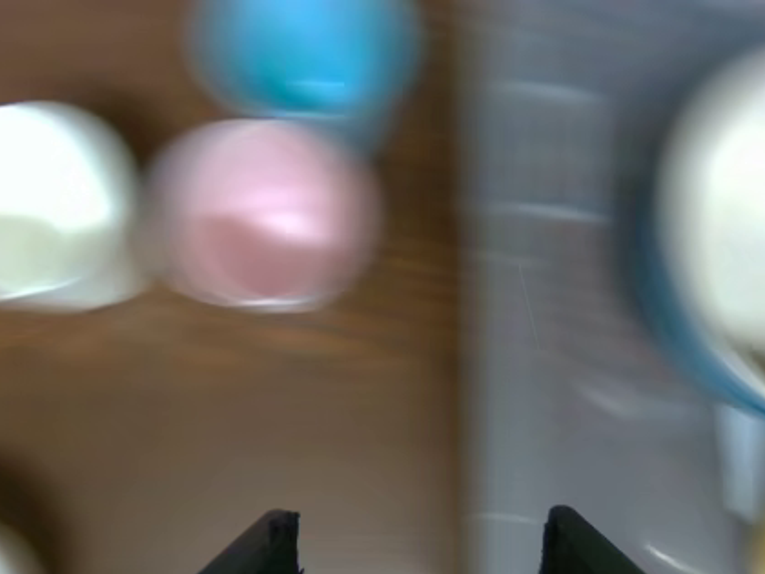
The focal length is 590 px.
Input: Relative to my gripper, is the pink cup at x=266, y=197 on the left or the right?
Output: left
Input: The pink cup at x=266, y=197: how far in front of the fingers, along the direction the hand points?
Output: 16.8 centimetres
